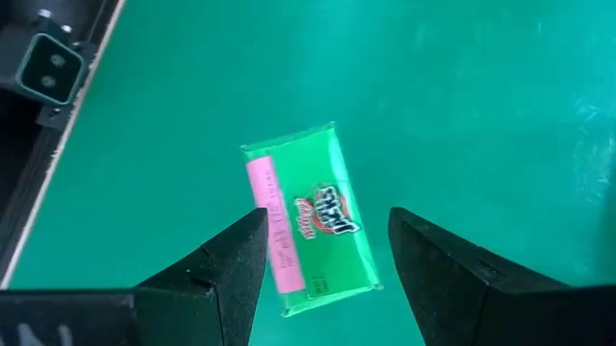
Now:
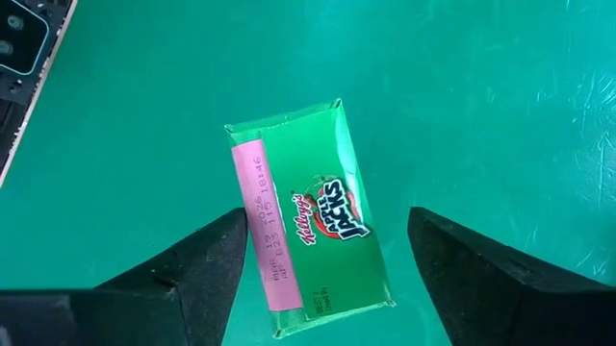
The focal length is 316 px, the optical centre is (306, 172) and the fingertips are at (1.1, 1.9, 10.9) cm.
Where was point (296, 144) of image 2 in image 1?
[301, 160]
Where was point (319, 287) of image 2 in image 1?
[318, 273]
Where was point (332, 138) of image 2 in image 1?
[326, 154]
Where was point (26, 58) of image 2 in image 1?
[64, 89]
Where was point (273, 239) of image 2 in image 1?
[281, 235]
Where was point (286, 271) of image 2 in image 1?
[291, 260]
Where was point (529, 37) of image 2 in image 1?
[509, 60]
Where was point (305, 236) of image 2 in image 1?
[306, 232]
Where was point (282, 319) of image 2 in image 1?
[289, 299]
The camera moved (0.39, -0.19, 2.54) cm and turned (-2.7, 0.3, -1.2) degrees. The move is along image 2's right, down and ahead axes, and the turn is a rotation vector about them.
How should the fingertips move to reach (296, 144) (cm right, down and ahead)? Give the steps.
Match in image 1: (301, 160)
Lens distortion: small, but there's too little parallax to triangulate reliably
Depth ≈ 9.8 cm
Right of the camera = (x − centre x) × depth / focal length = (296 − 306) × 9.8 / 316 = -0.3 cm
Down from the camera = (y − centre y) × depth / focal length = (144 − 172) × 9.8 / 316 = -0.9 cm
From the fingertips = (right, down, depth) − fingertips = (-0.3, -0.9, 9.8) − (1.1, 1.9, 10.9) = (-1.4, -2.8, -1.1) cm
Between the fingers? no
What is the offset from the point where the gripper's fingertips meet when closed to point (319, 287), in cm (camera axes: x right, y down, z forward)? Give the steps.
Match in image 1: (318, 273)
Lens distortion: small
With the camera's turn undone = (318, 273) rotated by (2.7, -0.3, 1.2) degrees = (314, 257)
Disparity in y = 257 − 287 = -30 px
Pixels from centre = 257 − 172 = 85 px
Depth = (focal length × move down − pixels from centre × move ahead) / disparity = (316 × (-0.19) − 85 × 2.54) / (-30) = (-60.04 − 215.9) / (-30) = -275.94 / (-30) = 9.2 cm
Right of the camera = (x − centre x) × depth / focal length = (319 − 306) × 9.2 / 316 = 0.4 cm
Down from the camera = (y − centre y) × depth / focal length = (287 − 172) × 9.2 / 316 = 3.3 cm
From the fingertips = (right, down, depth) − fingertips = (0.4, 3.3, 9.2) − (1.1, 1.9, 10.9) = (-0.7, 1.4, -1.7) cm
Between the fingers? yes
